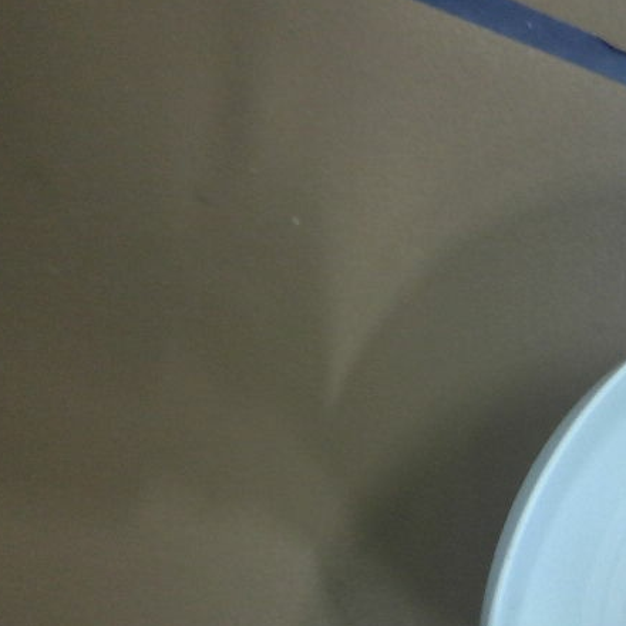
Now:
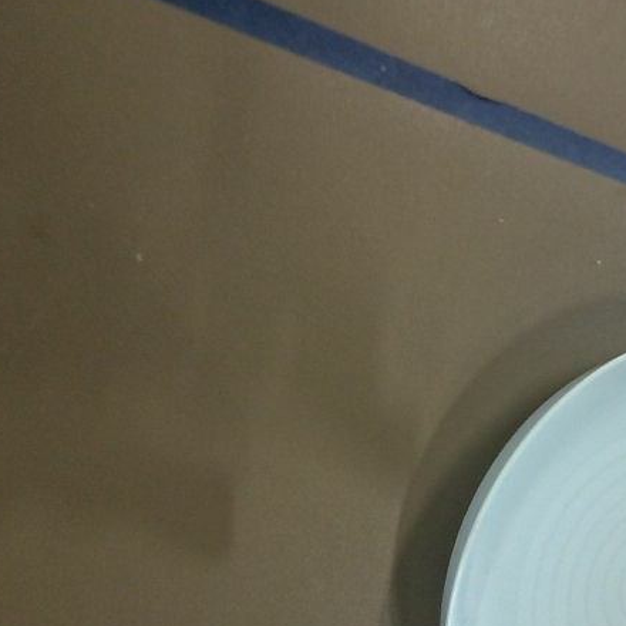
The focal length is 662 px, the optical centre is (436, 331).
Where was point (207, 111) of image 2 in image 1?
[365, 72]
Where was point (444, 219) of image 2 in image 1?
[582, 177]
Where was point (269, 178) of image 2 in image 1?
[422, 138]
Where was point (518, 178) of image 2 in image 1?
out of view
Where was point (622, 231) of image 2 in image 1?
out of view
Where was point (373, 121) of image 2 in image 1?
[518, 78]
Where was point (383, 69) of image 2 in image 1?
[529, 24]
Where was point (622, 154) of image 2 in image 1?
out of view
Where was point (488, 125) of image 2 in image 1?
out of view
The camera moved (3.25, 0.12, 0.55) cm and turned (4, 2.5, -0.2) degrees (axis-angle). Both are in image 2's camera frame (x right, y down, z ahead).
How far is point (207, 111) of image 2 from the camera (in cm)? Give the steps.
Match in image 1: (365, 72)
Lens distortion: small
Corrected for the turn = (365, 72) rotated by (-4, -2.5, 0.2) degrees = (339, 122)
Parallax in x = 339 - 207 = 132 px
Pixels from centre = 339 - 436 = -97 px
Depth = (focal length · move right - pixels from centre · move ahead) / parallax = (662 · 3.25 - (-97) · 0.55) / 132 = (2151.5 - (-53.35)) / 132 = 2204.85 / 132 = 16.7 cm
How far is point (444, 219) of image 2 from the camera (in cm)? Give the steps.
Match in image 1: (582, 177)
Lens distortion: small
Corrected for the turn = (582, 177) rotated by (-4, -2.5, 0.2) degrees = (551, 227)
Parallax in x = 551 - 444 = 107 px
Pixels from centre = 551 - 436 = 115 px
Depth = (focal length · move right - pixels from centre · move ahead) / parallax = (662 · 3.25 - 115 · 0.55) / 107 = (2151.5 - 63.25) / 107 = 2088.25 / 107 = 19.5 cm
